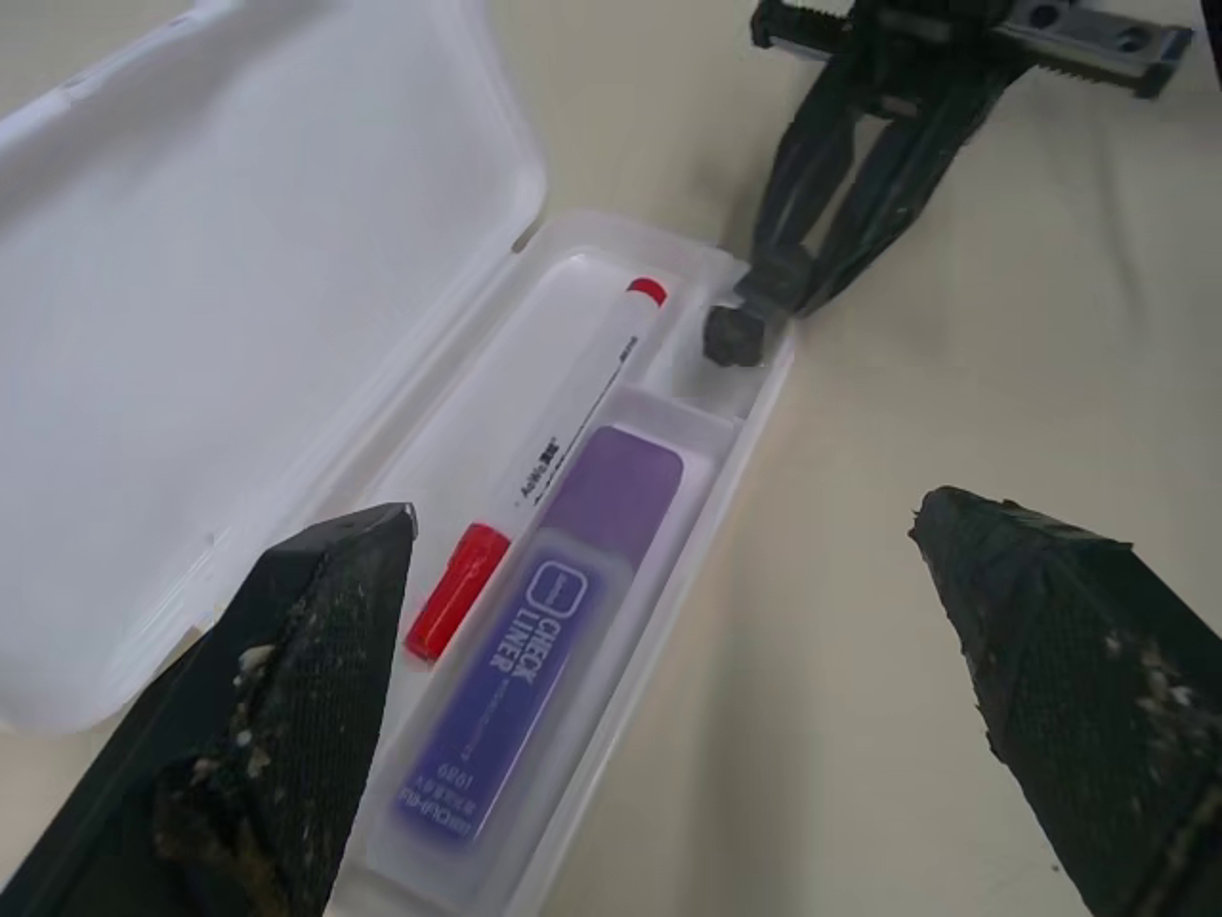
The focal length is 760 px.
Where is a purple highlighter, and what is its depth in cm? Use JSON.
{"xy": [592, 539], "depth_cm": 17.9}
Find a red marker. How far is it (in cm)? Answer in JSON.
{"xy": [531, 472], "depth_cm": 19.2}
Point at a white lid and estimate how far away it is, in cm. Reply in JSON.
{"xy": [256, 218], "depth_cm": 16.3}
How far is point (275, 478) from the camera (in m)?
0.176
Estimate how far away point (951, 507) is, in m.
0.094
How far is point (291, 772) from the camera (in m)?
0.065
